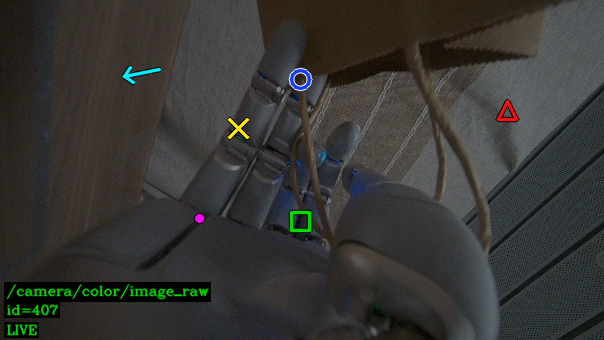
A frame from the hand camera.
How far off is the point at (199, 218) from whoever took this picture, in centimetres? 7.7 centimeters.
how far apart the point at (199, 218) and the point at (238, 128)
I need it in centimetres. 3.8 centimeters.
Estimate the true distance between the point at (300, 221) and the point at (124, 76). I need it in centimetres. 34.9 centimeters.
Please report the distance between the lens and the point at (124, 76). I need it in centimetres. 31.9 centimeters.
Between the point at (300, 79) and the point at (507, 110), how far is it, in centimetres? 61.3 centimeters.
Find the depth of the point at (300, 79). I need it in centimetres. 10.3 centimeters.
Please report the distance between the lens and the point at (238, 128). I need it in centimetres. 9.5 centimeters.
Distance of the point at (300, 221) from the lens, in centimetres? 12.4 centimeters.
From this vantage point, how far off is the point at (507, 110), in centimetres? 49.0 centimeters.
